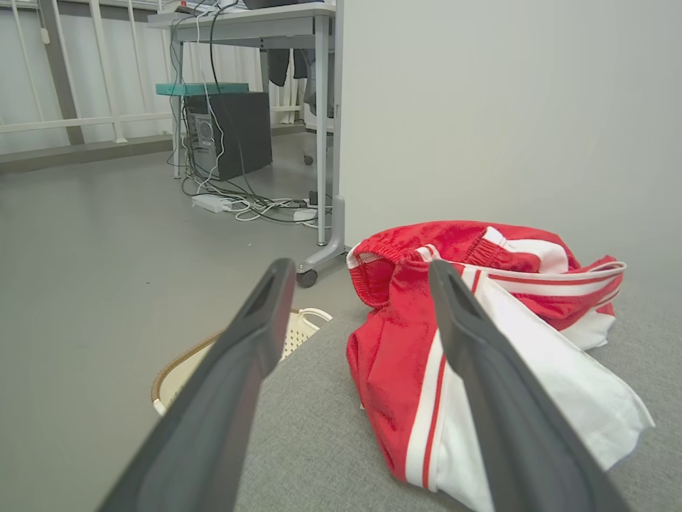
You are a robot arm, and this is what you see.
camera to pixel (x=520, y=48) distance pls
Round it. Answer: 26 inches
Pixel (x=661, y=338) vs pixel (x=654, y=244), which is nearer the lens? Answer: pixel (x=661, y=338)
Give me the range from the camera to pixel (x=510, y=103). Round it. Answer: 28 inches
Does pixel (x=77, y=42) lie farther from the camera than pixel (x=492, y=253)? Answer yes or no. Answer: yes
